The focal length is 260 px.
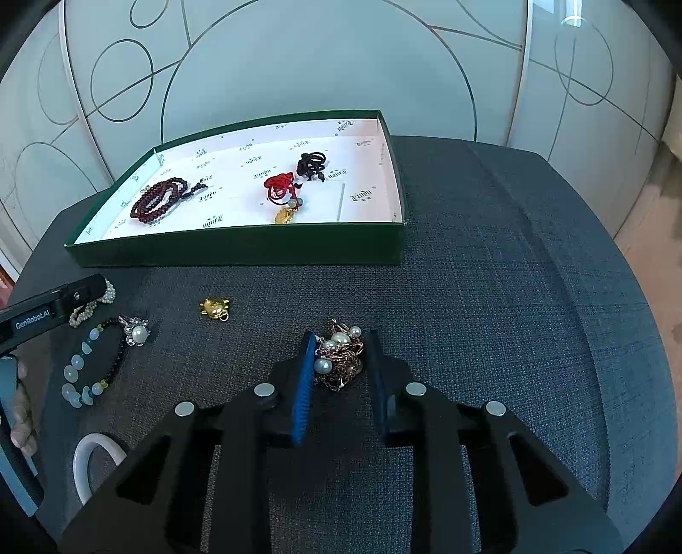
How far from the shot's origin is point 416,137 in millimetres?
294

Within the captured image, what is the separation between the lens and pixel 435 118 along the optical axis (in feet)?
1.019

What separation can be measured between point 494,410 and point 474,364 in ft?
0.200

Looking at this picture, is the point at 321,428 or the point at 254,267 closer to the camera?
the point at 321,428

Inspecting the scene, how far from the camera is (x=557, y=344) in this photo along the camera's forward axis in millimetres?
117

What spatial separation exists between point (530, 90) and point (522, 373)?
0.422 meters

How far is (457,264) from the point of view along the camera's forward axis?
0.160 m

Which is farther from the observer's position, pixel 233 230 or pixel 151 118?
pixel 151 118

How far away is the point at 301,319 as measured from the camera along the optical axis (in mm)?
141

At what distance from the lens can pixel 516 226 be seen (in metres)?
0.182

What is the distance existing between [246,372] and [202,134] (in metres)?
0.319

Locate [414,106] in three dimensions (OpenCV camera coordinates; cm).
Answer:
(10.1, -23.4, 29.9)

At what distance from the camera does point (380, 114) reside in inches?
10.02

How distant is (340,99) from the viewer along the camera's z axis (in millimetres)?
294

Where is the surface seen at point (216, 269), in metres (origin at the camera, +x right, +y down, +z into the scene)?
(-0.086, -0.004, 0.168)

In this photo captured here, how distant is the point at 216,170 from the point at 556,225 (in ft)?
1.199

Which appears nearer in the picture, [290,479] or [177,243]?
[290,479]

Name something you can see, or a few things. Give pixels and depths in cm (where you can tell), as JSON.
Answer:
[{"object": "gold pendant", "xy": [285, 215], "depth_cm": 18.4}, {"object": "black cord", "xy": [311, 164]}, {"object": "green box", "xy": [238, 251], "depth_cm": 15.5}, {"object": "desk", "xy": [490, 298], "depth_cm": 14.2}, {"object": "red cord", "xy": [279, 189]}, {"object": "small gold charm", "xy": [215, 307], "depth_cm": 14.3}]
